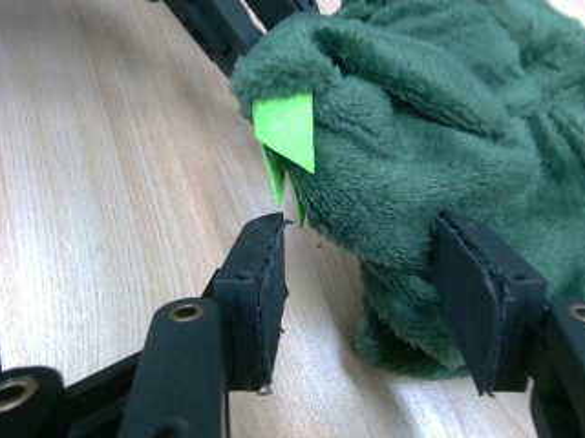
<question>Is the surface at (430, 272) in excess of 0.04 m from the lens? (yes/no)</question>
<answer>yes</answer>
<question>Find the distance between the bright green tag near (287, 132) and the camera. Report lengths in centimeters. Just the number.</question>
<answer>8.9</answer>
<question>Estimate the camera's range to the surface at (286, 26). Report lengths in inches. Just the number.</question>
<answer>3.8</answer>
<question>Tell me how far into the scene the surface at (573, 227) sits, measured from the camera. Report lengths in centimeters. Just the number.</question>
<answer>10.4</answer>
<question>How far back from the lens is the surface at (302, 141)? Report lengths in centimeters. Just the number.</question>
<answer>8.8</answer>
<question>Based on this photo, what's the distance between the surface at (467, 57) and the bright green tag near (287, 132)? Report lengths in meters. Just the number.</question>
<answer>0.078</answer>
